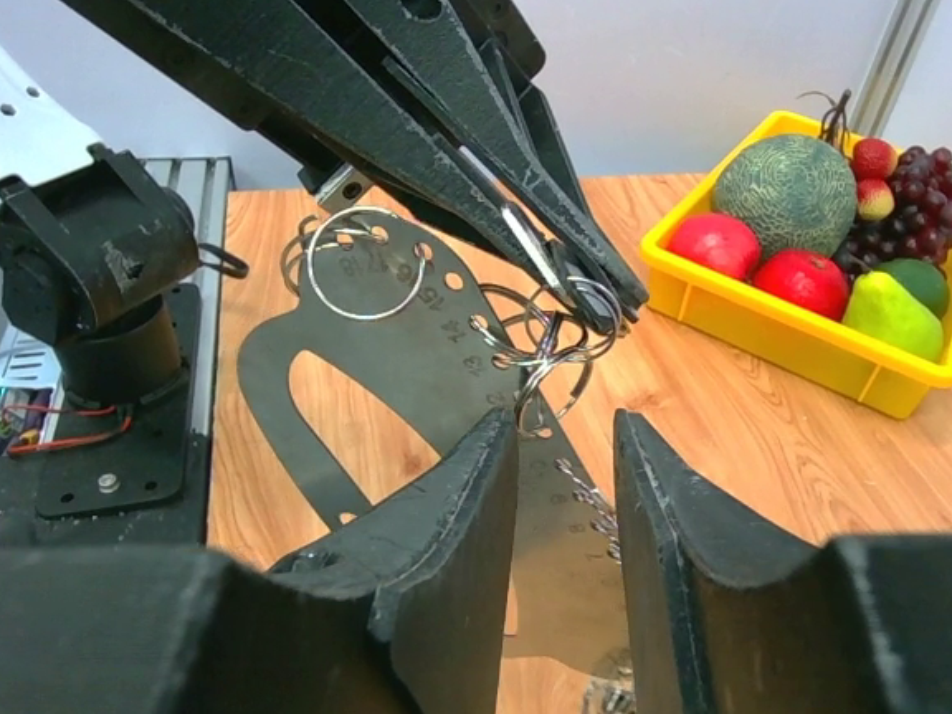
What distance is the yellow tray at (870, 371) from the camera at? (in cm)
50.6 centimetres.

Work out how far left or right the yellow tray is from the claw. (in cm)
21.8 centimetres right.

